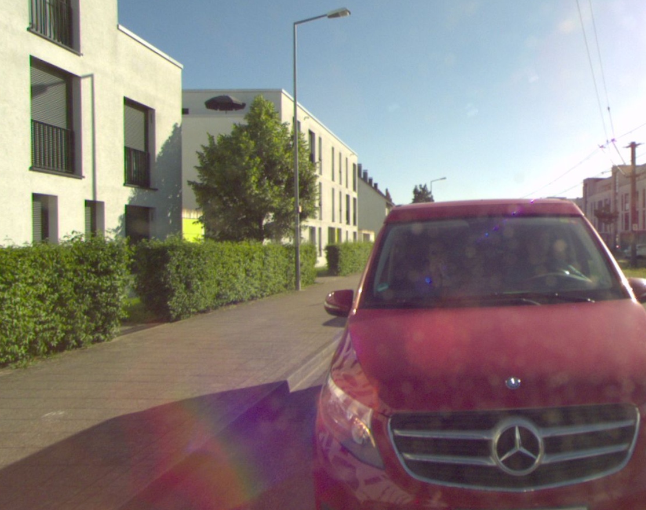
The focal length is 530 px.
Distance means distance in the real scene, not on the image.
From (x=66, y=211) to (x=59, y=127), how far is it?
1902mm

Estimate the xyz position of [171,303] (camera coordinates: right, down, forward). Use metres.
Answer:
(-2.47, 0.87, 10.58)

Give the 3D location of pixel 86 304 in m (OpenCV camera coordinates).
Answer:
(-3.02, 0.69, 8.48)

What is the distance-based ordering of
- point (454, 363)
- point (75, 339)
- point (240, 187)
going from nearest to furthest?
point (454, 363) → point (75, 339) → point (240, 187)

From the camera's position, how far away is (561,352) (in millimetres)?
2378

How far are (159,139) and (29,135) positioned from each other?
447 centimetres

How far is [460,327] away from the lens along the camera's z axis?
2.84 meters

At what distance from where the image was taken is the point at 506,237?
3.38 metres

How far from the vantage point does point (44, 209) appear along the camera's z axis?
13443 millimetres

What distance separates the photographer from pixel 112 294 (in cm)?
867

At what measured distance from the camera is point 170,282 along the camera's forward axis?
35.0 feet

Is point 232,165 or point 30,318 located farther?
point 232,165

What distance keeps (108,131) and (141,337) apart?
7.09 meters

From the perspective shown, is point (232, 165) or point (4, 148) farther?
point (232, 165)

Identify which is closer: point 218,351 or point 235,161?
point 218,351

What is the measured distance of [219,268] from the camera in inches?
488

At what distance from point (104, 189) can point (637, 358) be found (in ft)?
47.4

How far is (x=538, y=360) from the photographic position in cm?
233

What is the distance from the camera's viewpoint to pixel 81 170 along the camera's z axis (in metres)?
14.3

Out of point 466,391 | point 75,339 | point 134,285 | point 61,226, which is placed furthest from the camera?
point 61,226

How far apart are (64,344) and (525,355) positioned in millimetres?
7228

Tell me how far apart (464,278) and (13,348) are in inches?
211

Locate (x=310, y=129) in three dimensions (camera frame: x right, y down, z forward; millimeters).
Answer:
(-229, -7256, 31981)
